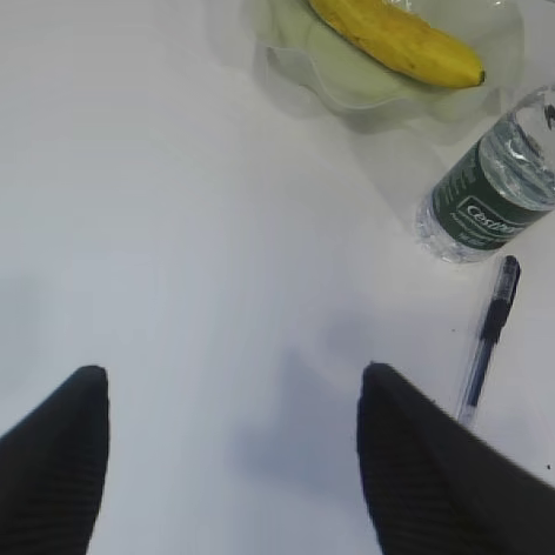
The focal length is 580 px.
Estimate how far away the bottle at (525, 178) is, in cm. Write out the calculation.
Physical span ~ 5.6 cm
Opposite edges: (490, 128), (548, 211)
Apparent span = sqrt((548 - 490)**2 + (211 - 128)**2) = 101 px
Distance = focal length * physical span / apparent span = 580 * 5.6 / 101 = 32.2 cm
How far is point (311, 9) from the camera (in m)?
0.480
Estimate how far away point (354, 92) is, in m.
0.455
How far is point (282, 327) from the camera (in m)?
0.362
